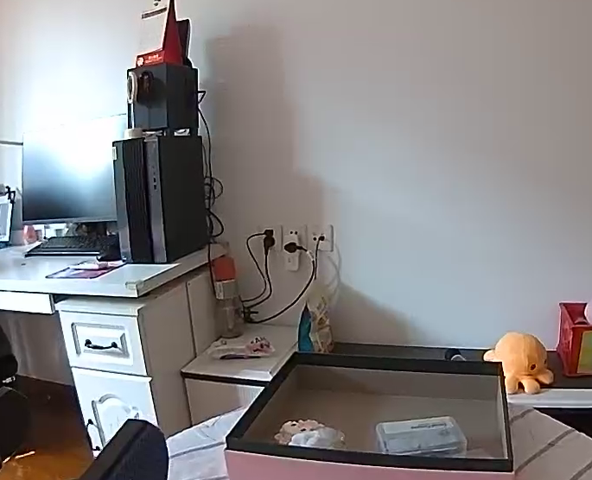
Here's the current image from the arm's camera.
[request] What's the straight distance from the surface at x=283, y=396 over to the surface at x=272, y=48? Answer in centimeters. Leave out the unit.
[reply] 131.7
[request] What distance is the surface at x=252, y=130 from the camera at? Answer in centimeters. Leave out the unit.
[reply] 173.4
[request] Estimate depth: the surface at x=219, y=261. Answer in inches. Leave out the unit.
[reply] 67.3
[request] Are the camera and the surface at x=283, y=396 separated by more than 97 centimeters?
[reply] no
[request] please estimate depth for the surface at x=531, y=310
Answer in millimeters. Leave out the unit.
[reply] 1536
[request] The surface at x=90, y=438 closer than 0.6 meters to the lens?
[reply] no
